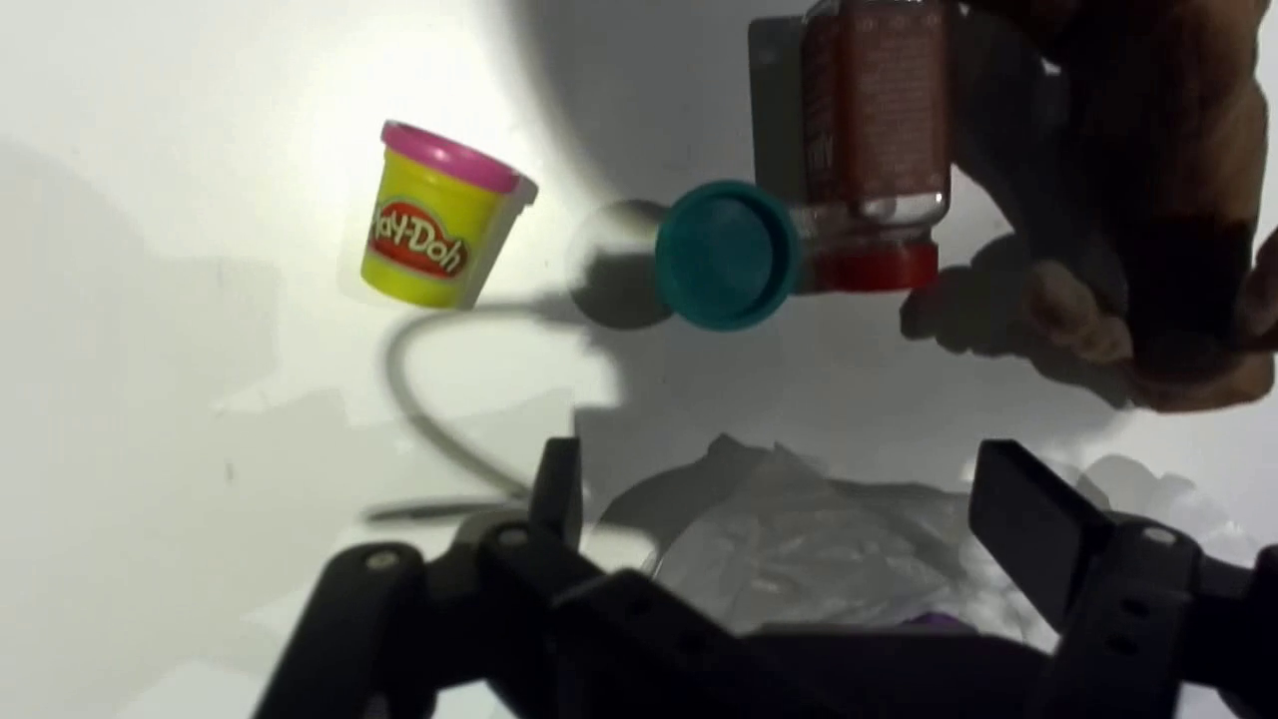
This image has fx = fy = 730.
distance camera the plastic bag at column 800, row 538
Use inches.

11.8 in

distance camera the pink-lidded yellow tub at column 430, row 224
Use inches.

9.9 in

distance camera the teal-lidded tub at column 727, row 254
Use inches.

10.0 in

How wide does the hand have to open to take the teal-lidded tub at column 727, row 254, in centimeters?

4.9 cm

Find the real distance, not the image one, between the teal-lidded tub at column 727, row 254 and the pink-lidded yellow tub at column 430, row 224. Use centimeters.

10.3 cm

